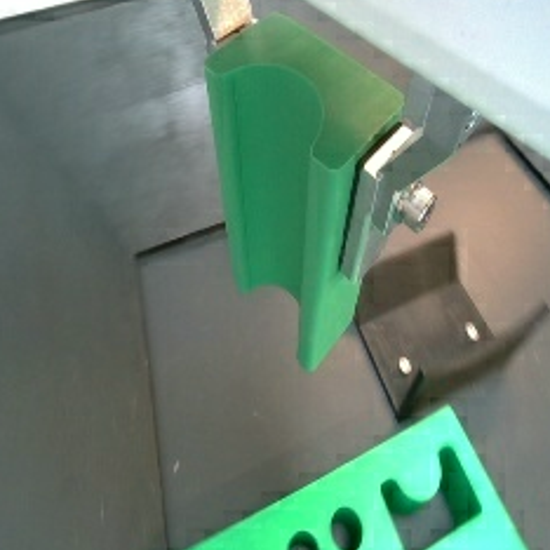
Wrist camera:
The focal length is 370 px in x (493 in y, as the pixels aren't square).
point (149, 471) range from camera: 30 cm
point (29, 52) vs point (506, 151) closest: Point (29, 52)
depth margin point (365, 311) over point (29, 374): 10 cm
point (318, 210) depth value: 12 cm
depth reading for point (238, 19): 15 cm
